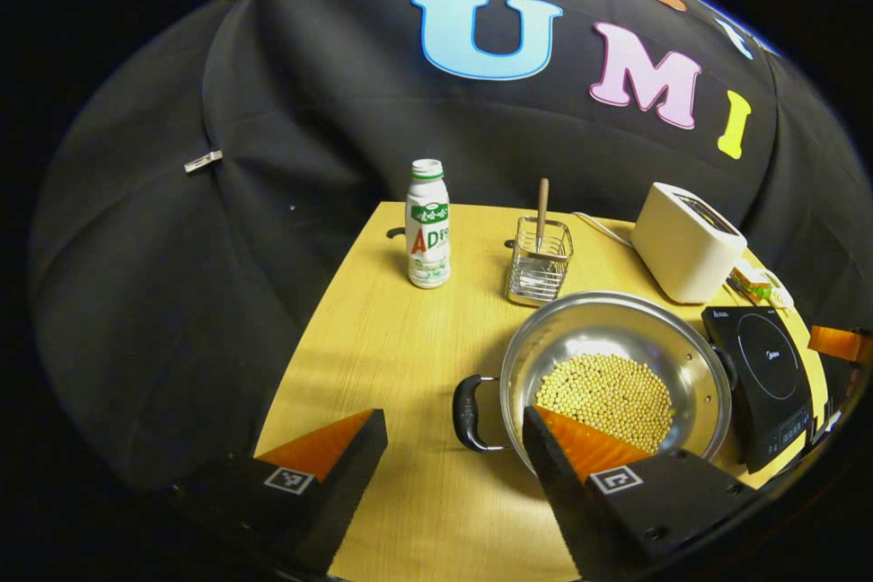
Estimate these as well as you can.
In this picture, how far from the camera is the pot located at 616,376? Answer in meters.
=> It's roughly 0.307 meters from the lens.
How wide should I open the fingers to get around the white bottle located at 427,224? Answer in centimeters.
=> About 5.6 centimeters, judging by the image.
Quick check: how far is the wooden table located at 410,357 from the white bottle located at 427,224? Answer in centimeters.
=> My estimate is 18.5 centimeters.
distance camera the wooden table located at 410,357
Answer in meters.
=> Roughly 0.333 meters from the viewpoint.
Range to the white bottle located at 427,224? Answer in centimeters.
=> It's about 35.2 centimeters away.
